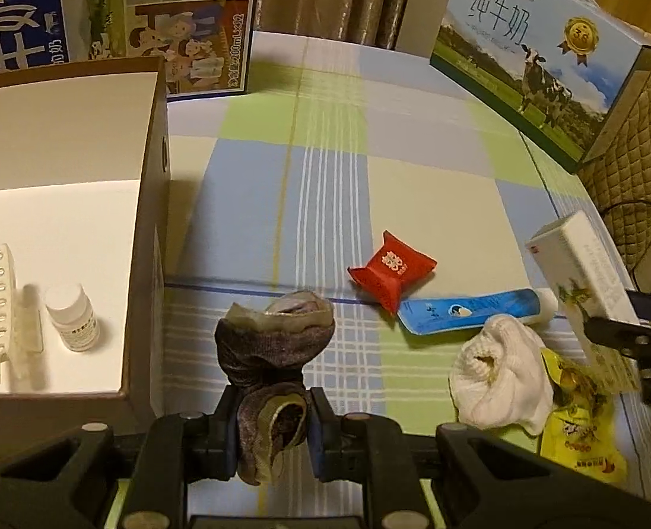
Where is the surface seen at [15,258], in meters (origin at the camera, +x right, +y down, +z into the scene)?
(-0.234, -0.008, 0.277)

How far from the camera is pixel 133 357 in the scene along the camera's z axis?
143 millimetres

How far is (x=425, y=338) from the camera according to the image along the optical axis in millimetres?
311

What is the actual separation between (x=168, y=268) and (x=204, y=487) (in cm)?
15.7

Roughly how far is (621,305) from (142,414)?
10.64 inches

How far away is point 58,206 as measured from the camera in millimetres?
316

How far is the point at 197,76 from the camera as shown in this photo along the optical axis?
1.390 ft

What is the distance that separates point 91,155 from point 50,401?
25.8 cm

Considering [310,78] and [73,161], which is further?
[310,78]

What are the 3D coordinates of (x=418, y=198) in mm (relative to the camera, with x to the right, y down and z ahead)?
(87, -62, 405)

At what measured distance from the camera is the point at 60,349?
244 millimetres

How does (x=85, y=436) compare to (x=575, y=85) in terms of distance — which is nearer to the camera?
(x=85, y=436)

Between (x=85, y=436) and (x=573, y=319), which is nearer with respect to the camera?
(x=85, y=436)

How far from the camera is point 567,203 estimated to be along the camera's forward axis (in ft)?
1.512

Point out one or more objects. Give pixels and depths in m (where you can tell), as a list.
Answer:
- red packet [391,269]: 0.310 m
- small bottle [74,316]: 0.223 m
- yellow bag [578,429]: 0.266 m
- dark sock [276,340]: 0.129 m
- blue tube [472,310]: 0.322 m
- box [151,198]

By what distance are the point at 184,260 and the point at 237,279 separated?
0.139ft

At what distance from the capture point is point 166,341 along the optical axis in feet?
0.882

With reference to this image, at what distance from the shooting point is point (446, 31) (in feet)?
1.855
